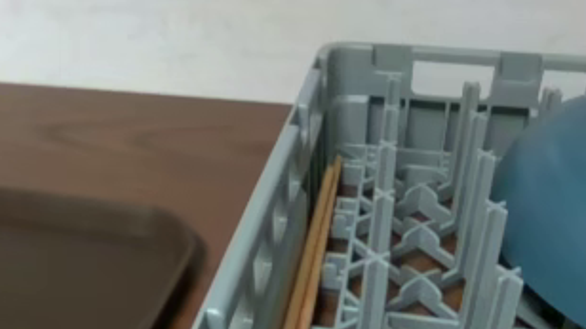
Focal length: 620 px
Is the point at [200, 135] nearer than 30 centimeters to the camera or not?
no
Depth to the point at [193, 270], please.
about 39.2 centimeters
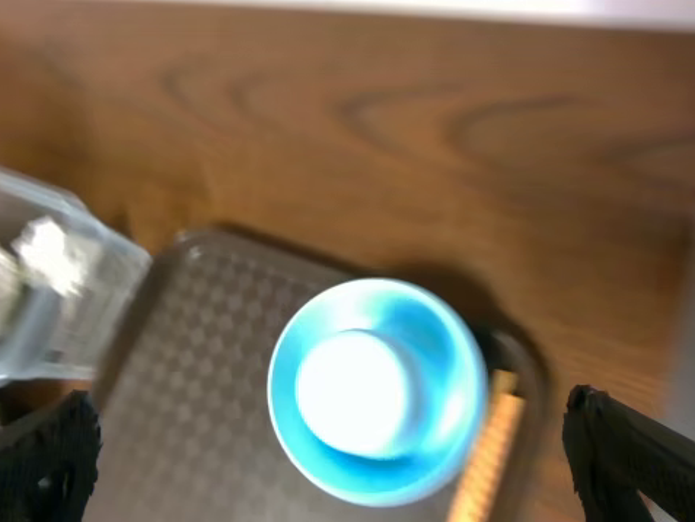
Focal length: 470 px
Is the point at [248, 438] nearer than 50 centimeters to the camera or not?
yes
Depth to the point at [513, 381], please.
about 28.6 centimeters
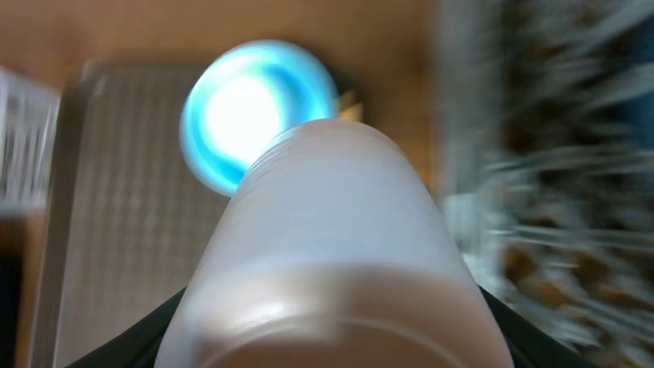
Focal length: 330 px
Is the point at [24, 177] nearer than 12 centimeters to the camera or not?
no
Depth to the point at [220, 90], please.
about 25.0 centimeters
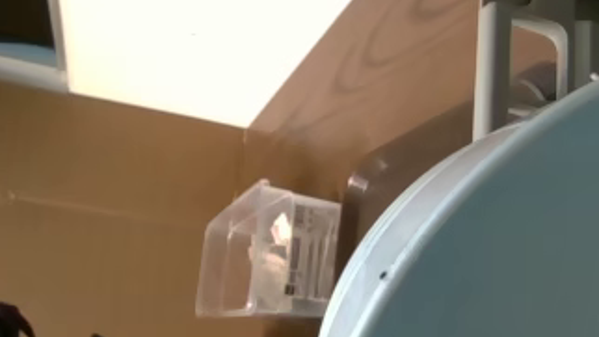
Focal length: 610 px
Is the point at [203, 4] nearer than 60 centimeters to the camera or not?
no
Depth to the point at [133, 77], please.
about 107.1 centimeters
